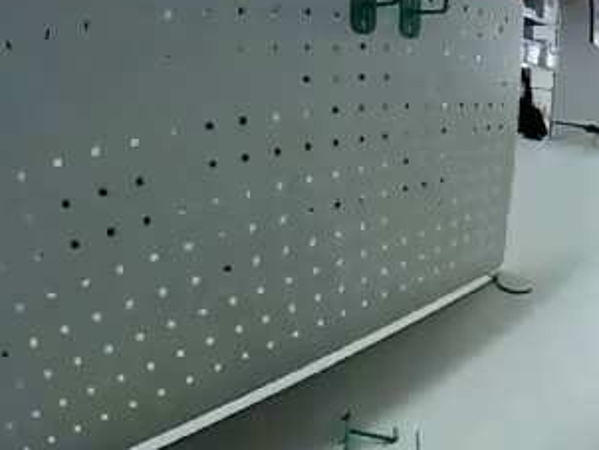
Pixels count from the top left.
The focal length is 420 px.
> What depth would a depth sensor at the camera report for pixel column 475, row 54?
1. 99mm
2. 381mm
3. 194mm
2. 381mm
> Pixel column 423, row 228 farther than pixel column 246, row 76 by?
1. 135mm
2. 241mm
1. 135mm
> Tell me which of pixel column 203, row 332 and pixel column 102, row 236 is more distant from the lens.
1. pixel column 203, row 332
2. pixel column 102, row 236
1. pixel column 203, row 332
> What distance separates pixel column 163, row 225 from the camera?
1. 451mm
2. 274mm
2. 274mm
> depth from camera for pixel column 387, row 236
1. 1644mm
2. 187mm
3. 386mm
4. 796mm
3. 386mm
